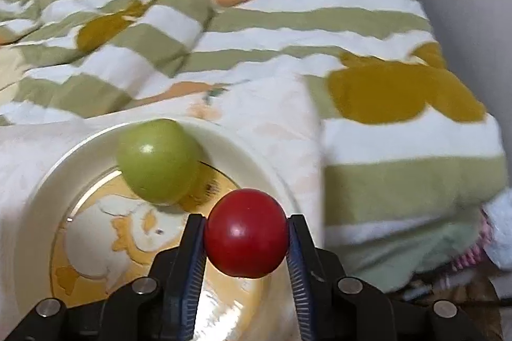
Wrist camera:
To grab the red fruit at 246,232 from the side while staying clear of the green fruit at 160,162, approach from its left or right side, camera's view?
right
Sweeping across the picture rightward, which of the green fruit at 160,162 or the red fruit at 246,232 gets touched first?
the green fruit
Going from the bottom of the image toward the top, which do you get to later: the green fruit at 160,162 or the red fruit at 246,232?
the green fruit
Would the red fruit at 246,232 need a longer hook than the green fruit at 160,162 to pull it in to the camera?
no
